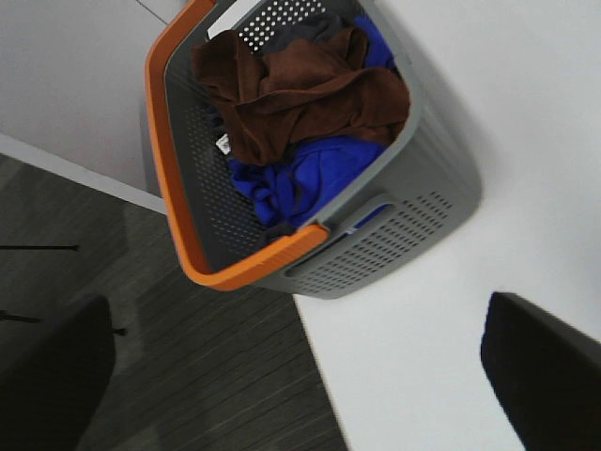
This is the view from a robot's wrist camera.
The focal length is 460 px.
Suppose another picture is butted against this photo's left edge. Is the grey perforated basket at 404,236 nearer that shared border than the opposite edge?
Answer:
no
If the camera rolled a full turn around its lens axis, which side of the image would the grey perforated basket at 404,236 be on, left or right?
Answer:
right
